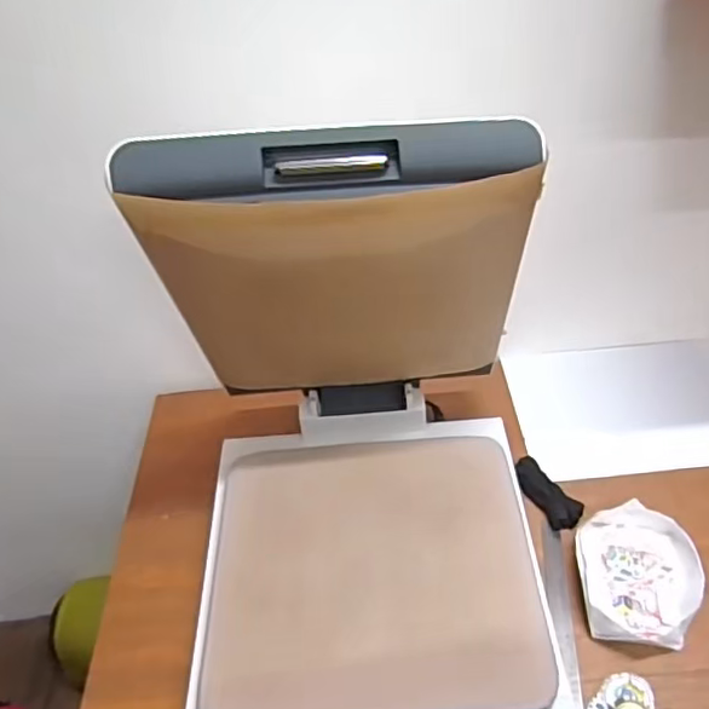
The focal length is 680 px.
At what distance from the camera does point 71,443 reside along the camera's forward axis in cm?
195.8

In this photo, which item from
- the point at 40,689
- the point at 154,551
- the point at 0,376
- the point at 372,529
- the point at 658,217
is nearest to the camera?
the point at 372,529

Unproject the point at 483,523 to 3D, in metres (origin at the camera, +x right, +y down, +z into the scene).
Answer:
(0.166, 0.216, 0.848)

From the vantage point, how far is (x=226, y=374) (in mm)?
972

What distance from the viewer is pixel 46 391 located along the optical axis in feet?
6.32

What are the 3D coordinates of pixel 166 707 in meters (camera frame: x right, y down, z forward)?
(-0.231, 0.438, 0.848)

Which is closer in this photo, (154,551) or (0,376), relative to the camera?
(154,551)

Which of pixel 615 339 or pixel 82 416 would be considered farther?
pixel 82 416

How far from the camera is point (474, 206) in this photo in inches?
28.57

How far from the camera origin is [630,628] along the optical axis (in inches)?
31.13

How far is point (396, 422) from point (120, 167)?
0.51m

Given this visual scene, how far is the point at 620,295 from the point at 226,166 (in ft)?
3.18

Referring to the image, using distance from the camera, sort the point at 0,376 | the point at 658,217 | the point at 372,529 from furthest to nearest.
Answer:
the point at 0,376
the point at 658,217
the point at 372,529

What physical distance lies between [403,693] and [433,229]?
50.5cm

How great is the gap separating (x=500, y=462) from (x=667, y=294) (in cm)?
67.9

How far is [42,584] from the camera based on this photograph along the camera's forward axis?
1.93m

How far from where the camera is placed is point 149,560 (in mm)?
960

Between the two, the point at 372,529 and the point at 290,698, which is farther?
the point at 372,529

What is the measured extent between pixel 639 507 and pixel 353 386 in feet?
1.49

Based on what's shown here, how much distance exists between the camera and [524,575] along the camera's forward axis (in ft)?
2.60

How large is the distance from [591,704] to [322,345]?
0.57 m

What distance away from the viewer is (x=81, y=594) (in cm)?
165.7

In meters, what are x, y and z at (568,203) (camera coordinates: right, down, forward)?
(0.423, -0.296, 1.327)
